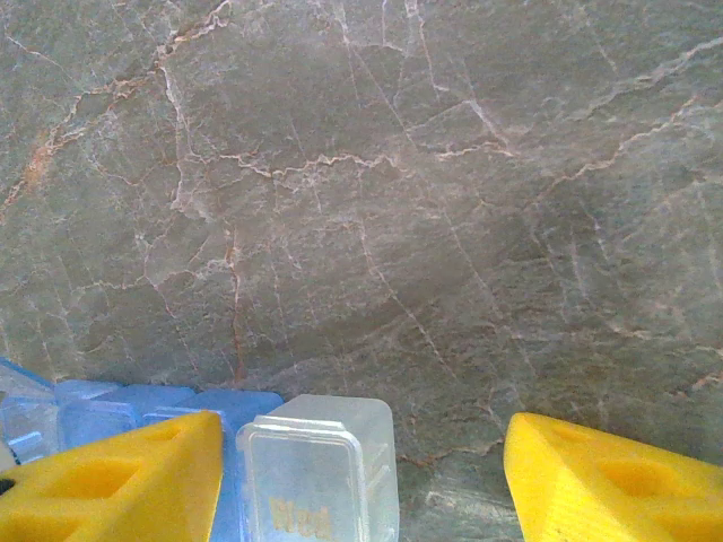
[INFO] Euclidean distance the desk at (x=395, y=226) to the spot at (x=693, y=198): 5.6 centimeters
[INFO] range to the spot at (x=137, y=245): 13.1 centimeters
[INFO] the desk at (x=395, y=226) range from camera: 10.0 centimeters
